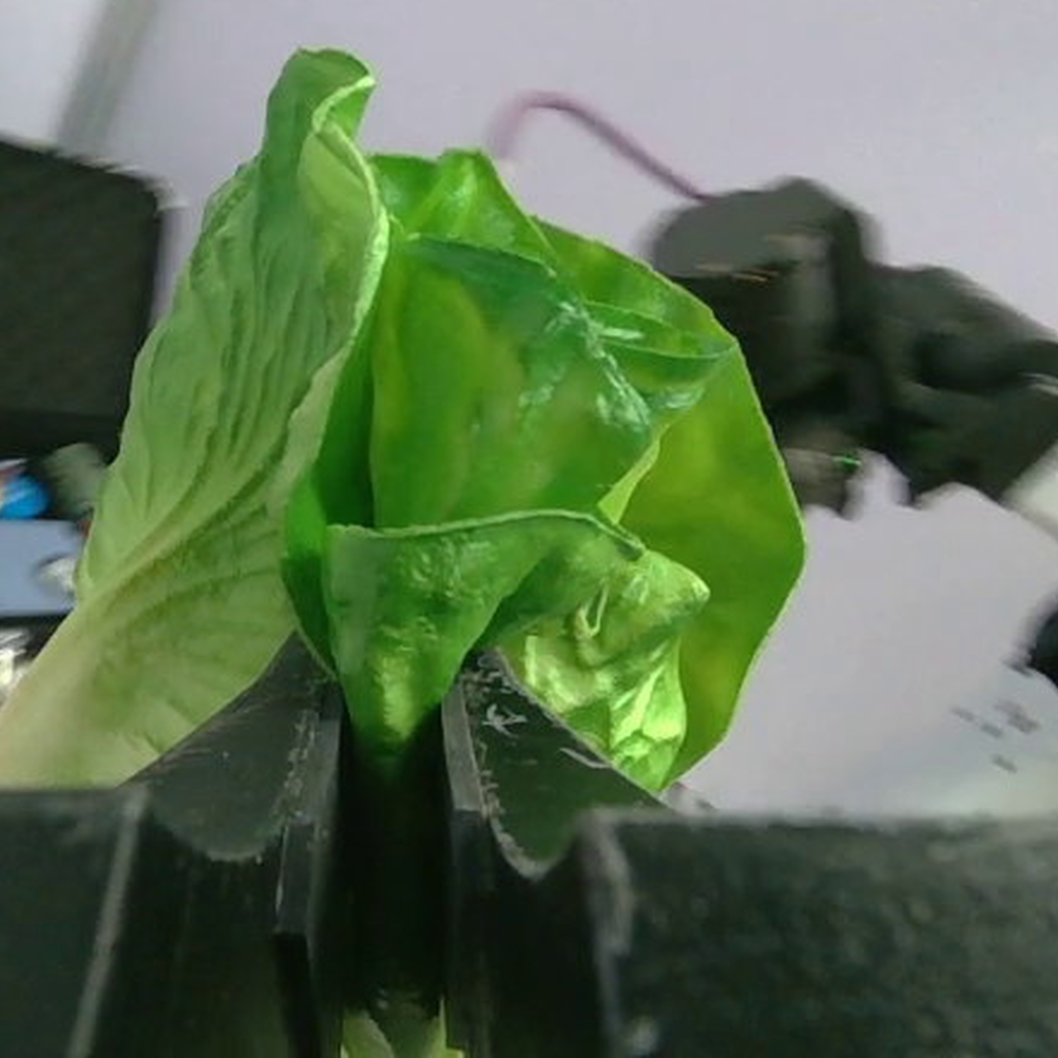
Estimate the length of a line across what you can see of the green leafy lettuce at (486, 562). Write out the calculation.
Physical size ≈ 10.8 cm
Edges: (132, 404), (741, 676)
Size in the image = √((741 − 132)² + (676 − 404)²) = 667 px
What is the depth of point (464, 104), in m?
0.826
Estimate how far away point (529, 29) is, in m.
0.793
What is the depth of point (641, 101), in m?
0.778
